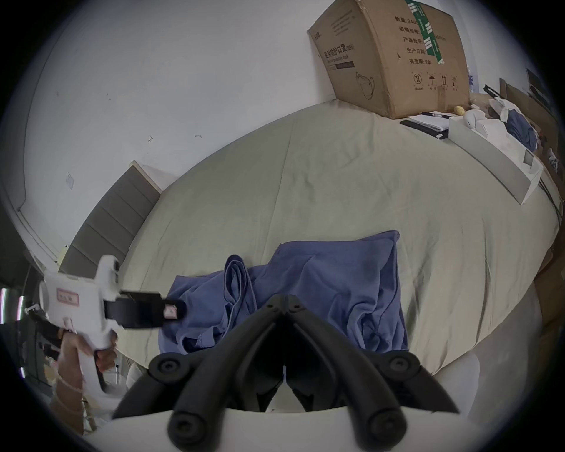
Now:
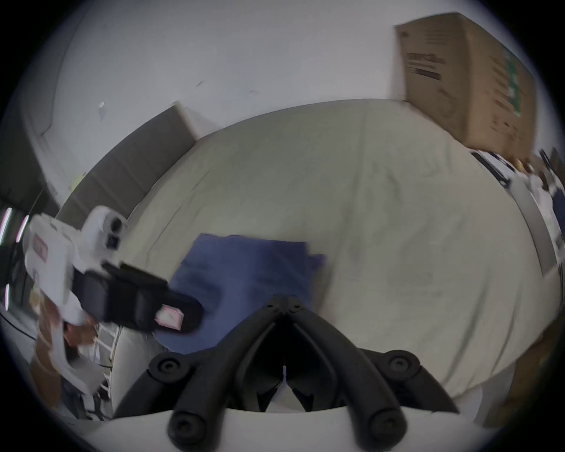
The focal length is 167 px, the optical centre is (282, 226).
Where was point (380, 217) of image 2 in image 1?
[295, 222]
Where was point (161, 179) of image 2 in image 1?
[136, 238]
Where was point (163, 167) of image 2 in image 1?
[136, 226]
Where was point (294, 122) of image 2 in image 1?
[233, 156]
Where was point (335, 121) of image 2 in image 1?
[266, 144]
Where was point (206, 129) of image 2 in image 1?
[166, 181]
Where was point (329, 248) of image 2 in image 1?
[253, 263]
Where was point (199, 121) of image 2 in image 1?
[158, 176]
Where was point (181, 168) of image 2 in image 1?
[150, 224]
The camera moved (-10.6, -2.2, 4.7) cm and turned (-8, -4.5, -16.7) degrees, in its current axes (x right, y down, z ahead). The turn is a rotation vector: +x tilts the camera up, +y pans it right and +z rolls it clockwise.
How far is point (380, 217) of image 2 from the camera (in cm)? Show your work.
In image 1: (295, 222)
Lens distortion: too large to triangulate
Estimated depth ≈ 24.2 cm
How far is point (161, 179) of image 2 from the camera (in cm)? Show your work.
In image 1: (136, 238)
Lens distortion: too large to triangulate
Estimated depth ≈ 76.5 cm
